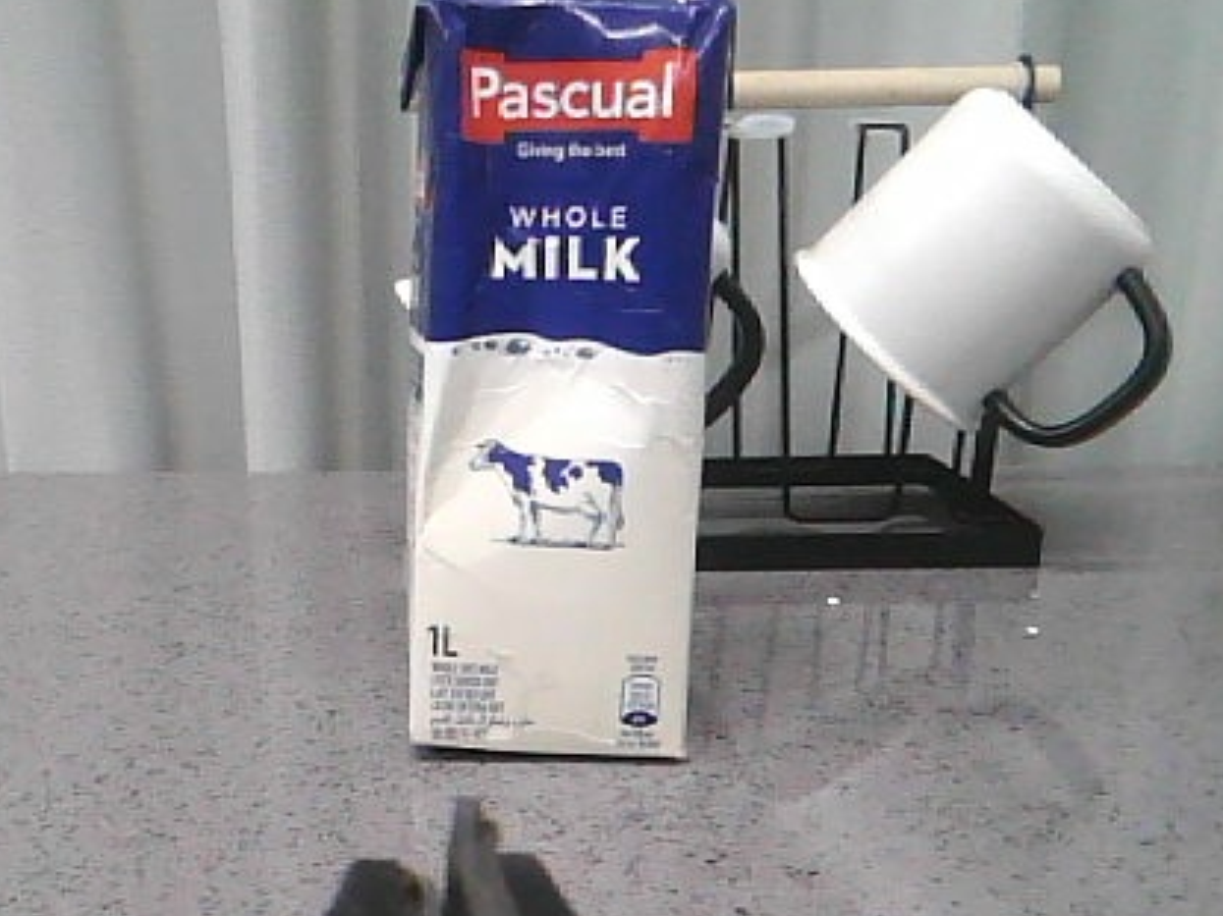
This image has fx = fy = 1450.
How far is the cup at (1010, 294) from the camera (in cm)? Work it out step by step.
Real span ≈ 11.8 cm
Edges: (888, 172), (1127, 411)
Apparent span = sqrt((1127 - 888)^2 + (411 - 172)^2) = 338 px
Depth = focal length * real span / apparent span = 1450 * 11.8 / 338 = 50.6 cm
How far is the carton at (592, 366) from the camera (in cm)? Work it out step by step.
Real span ≈ 7.0 cm
Edges: (416, 357), (701, 373)
Apparent span = sqrt((701 - 416)^2 + (373 - 357)^2) = 285 px
Depth = focal length * real span / apparent span = 1450 * 7.0 / 285 = 35.6 cm
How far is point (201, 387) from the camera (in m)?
0.727
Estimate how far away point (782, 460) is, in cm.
65.4
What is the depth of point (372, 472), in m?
0.724
